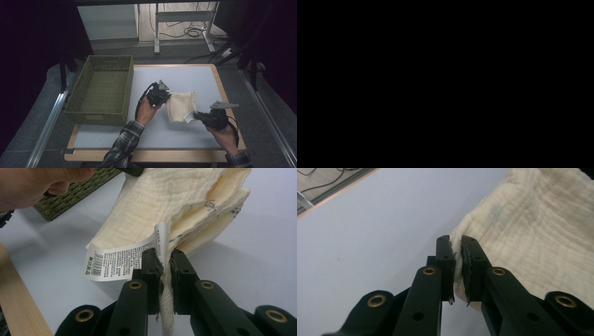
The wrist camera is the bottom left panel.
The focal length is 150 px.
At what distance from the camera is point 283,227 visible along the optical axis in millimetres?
197

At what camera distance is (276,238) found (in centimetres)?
18.9

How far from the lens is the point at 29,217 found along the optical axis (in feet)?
1.167

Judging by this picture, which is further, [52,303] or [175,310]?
[52,303]

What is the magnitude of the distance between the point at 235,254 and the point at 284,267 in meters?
0.049

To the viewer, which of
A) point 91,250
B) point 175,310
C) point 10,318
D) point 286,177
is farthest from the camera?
point 286,177

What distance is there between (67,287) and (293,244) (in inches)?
11.60

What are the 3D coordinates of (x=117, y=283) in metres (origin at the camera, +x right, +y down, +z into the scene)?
(-0.041, 0.042, 0.200)

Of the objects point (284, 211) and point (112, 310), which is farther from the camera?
point (284, 211)

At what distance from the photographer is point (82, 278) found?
8.58 inches

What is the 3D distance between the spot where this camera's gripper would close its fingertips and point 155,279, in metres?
0.036

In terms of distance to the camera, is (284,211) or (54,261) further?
(54,261)

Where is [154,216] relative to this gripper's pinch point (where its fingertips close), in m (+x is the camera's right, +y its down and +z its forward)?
(-0.003, -0.040, 0.033)

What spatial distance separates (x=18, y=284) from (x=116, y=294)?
186 millimetres

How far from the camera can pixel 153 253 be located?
0.101 metres

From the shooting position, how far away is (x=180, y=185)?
0.135 meters

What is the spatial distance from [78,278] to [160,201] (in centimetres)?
15.9

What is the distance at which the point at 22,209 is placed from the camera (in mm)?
384

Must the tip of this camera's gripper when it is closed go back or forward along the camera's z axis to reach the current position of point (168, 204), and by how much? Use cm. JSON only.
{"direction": "forward", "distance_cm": 2.7}

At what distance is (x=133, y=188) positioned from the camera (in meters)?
0.175

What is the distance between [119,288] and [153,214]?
10.4cm

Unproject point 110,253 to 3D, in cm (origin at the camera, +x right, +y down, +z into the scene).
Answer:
(-3.6, 0.1, 14.6)

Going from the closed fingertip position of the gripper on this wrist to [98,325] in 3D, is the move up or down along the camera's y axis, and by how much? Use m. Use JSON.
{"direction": "down", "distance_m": 0.019}

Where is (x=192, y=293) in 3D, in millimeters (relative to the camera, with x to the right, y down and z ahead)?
(21, 20, 71)

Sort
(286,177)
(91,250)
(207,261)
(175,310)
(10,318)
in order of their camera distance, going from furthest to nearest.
(286,177) → (10,318) → (207,261) → (91,250) → (175,310)

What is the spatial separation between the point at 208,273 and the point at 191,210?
103mm

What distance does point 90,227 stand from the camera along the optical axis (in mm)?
284
